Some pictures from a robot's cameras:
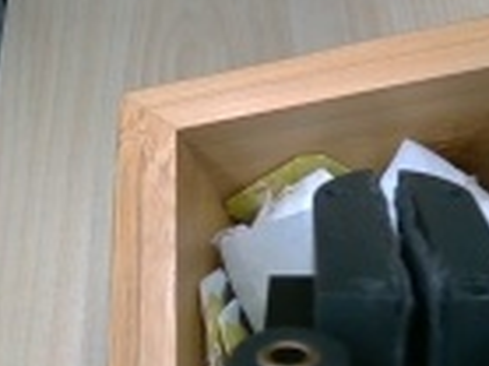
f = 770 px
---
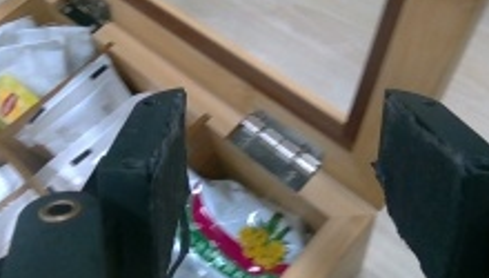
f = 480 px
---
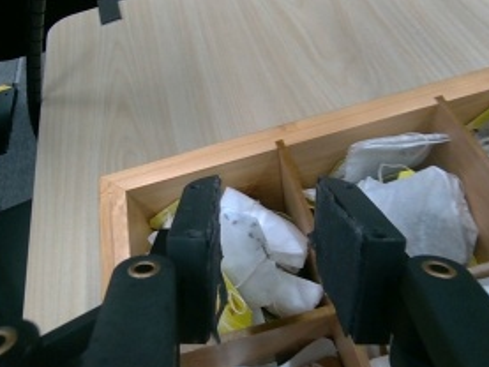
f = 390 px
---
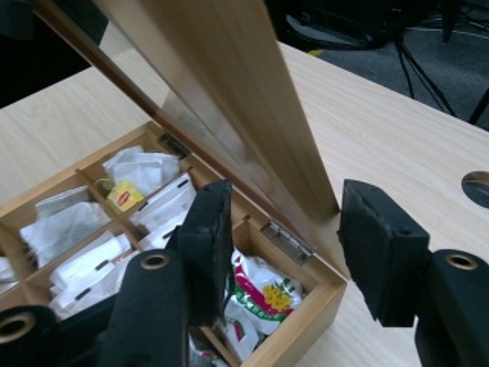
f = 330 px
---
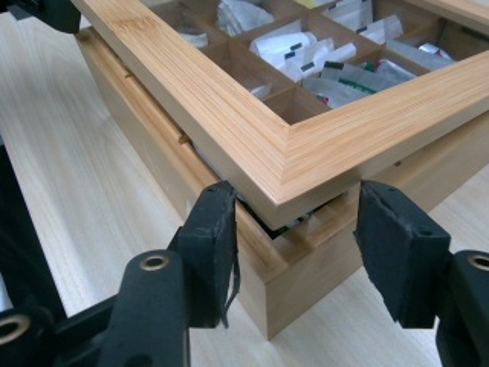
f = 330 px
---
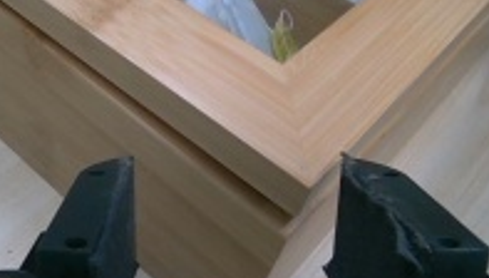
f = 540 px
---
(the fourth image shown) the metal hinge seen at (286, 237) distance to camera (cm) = 23
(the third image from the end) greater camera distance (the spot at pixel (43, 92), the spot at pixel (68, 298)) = spot at pixel (43, 92)
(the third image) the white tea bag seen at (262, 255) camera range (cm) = 14
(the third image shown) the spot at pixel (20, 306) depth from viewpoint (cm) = 27
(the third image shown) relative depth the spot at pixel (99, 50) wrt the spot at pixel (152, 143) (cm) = 7
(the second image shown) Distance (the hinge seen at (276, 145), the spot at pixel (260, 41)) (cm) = 14
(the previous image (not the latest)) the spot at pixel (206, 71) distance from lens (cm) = 14
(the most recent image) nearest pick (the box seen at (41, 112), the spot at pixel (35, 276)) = spot at pixel (35, 276)
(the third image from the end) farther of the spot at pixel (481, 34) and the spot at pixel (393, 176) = spot at pixel (481, 34)
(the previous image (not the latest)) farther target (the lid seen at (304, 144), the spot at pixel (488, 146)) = spot at pixel (488, 146)
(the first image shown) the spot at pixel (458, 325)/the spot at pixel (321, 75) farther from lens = spot at pixel (321, 75)
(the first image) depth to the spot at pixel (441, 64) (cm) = 14
